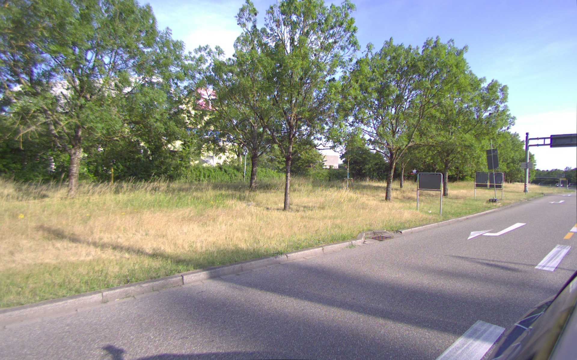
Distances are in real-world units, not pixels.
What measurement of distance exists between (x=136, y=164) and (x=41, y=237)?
70.7ft

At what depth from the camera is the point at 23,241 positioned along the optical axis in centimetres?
642

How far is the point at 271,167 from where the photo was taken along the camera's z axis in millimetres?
38027

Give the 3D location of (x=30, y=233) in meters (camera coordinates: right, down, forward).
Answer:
(-5.91, 1.27, 6.94)

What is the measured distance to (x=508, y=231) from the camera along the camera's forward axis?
8765mm

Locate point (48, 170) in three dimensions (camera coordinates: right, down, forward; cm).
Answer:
(-1884, -43, 2380)

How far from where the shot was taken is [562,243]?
7.06 metres

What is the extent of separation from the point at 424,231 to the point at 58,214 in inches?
430

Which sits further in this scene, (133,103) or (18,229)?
(133,103)

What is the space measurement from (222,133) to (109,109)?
10612 millimetres

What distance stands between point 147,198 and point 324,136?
7.84 meters

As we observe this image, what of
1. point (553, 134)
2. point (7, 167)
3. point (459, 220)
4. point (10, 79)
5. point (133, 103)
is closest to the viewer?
point (10, 79)

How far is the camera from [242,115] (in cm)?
2123

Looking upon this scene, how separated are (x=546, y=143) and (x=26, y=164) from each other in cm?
5380

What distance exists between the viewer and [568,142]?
35.6 m

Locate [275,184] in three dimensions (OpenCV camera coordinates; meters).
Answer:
(-0.74, 0.61, 23.19)

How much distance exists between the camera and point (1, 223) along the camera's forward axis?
735 cm

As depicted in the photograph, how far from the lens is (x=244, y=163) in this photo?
33316 mm

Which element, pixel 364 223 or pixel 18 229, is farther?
pixel 364 223

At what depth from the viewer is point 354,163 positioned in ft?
150

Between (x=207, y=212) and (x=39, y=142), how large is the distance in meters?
21.2

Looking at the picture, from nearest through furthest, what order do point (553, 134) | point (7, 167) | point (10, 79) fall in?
point (10, 79) < point (7, 167) < point (553, 134)

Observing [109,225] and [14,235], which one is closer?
[14,235]
